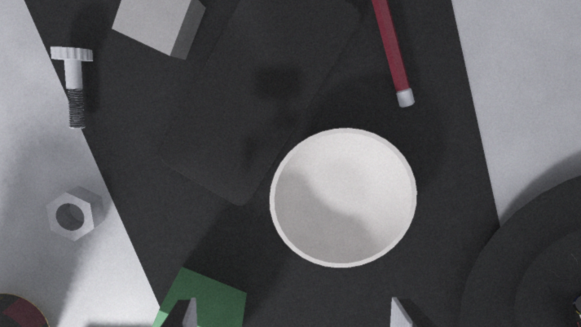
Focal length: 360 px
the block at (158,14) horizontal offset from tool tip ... Left: 7.2 centimetres
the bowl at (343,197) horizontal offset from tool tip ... Right: 4.5 centimetres
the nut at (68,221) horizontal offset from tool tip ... Left: 15.7 centimetres
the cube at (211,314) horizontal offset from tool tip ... Left: 4.7 centimetres
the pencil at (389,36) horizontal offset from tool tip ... Right: 6.8 centimetres
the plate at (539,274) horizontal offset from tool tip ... Right: 19.1 centimetres
